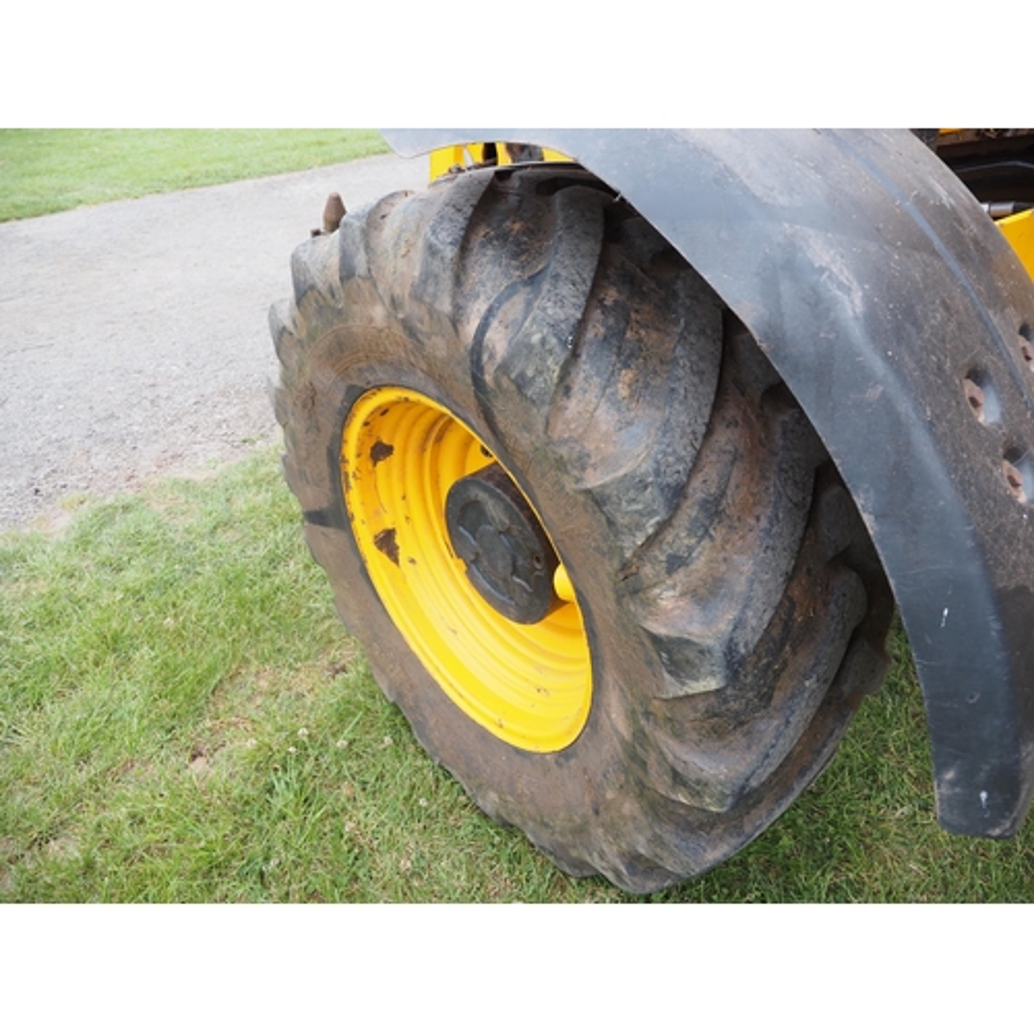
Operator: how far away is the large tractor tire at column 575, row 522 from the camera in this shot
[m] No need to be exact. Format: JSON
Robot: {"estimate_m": 2.0}
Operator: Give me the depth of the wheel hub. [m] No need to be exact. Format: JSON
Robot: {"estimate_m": 2.5}
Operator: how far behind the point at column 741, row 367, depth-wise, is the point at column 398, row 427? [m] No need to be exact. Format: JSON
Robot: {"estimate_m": 0.6}
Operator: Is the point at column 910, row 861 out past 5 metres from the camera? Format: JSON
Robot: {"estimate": false}
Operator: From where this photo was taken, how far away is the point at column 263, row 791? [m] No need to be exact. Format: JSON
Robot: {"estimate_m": 2.9}
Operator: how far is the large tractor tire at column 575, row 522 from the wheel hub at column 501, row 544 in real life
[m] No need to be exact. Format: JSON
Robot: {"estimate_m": 0.5}
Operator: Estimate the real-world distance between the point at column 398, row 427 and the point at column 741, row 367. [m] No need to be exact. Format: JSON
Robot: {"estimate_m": 0.8}
